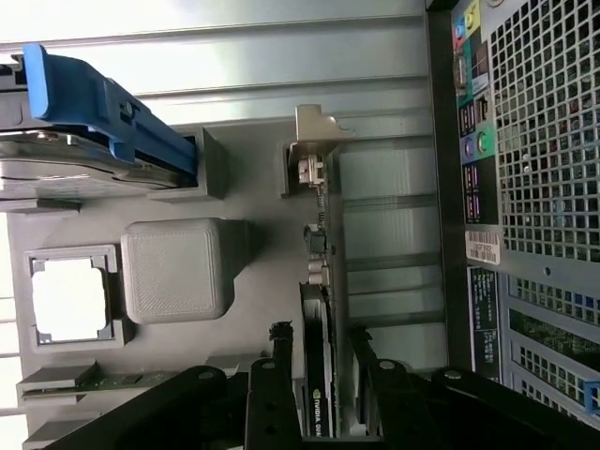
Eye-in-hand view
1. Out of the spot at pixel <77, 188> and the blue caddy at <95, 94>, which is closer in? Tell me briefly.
Closer: the blue caddy at <95, 94>
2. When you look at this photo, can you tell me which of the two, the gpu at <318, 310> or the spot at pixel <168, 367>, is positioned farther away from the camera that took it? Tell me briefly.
The spot at pixel <168, 367> is further.
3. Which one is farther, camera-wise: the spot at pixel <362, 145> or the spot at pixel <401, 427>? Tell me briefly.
Looks like the spot at pixel <362, 145>.
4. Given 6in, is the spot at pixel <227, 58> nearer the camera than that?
Nope
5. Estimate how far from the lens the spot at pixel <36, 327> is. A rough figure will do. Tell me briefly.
Depth: 9in.
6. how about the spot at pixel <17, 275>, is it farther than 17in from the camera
Nope
